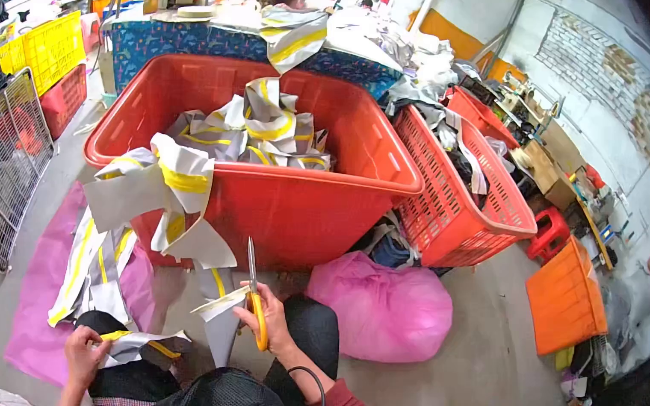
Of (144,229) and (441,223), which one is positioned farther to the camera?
(441,223)

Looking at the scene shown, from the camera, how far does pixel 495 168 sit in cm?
99.1

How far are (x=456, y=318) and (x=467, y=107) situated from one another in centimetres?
169.5

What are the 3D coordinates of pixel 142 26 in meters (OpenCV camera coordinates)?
(-0.593, -0.637, 0.588)

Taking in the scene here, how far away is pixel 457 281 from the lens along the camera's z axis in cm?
128.7

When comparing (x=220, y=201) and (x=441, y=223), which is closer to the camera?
(x=220, y=201)

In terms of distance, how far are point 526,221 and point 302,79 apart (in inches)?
40.97

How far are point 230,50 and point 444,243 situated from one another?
983 millimetres

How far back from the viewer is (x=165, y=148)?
1.325ft

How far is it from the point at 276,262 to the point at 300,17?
0.891 metres

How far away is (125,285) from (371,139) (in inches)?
39.43

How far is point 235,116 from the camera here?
87.3 cm

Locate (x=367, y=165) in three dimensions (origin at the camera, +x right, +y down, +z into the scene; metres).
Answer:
(0.150, -0.132, 0.912)

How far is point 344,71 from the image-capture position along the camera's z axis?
0.925m

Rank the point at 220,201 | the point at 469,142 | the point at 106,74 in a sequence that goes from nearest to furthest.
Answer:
the point at 220,201 < the point at 106,74 < the point at 469,142

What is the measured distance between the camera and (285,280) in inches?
37.12

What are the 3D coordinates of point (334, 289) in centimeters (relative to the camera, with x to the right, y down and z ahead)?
(3.8, 30.4, 89.5)

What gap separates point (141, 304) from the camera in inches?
25.85

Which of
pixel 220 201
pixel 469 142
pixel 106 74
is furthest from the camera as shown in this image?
pixel 469 142

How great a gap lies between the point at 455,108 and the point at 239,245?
222.3 cm

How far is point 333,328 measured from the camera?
49.9cm

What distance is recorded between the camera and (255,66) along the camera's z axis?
0.881 metres
